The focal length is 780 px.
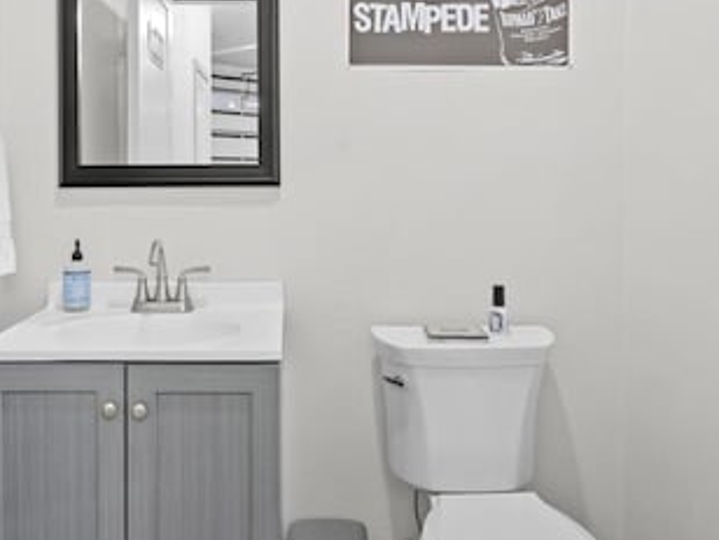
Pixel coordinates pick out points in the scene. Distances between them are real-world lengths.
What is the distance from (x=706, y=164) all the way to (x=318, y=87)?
0.94 m

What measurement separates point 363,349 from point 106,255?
0.73 metres

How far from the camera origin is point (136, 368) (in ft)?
5.14

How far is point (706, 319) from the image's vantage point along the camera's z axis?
1.76 meters

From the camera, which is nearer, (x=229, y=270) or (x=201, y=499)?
(x=201, y=499)

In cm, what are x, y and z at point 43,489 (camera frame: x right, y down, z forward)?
(-65, 45, 158)

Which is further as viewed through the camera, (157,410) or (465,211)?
(465,211)

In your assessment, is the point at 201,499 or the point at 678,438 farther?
the point at 678,438

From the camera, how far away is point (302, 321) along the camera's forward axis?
2.11 meters

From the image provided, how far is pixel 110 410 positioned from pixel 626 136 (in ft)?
4.82

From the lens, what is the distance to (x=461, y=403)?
6.24 ft

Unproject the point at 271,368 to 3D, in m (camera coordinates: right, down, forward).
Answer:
(-0.18, 0.19, 1.58)

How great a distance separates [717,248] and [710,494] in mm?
521

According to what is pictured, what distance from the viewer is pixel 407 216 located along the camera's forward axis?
6.92 feet

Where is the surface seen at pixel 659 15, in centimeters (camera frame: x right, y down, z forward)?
(72, -62, 191)

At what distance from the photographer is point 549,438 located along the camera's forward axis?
2204mm

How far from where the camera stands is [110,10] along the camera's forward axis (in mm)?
1982

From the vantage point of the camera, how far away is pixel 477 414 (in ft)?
6.25

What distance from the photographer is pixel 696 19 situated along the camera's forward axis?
175 cm

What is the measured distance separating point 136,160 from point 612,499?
1.58 m

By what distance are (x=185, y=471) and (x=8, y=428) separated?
14.6 inches
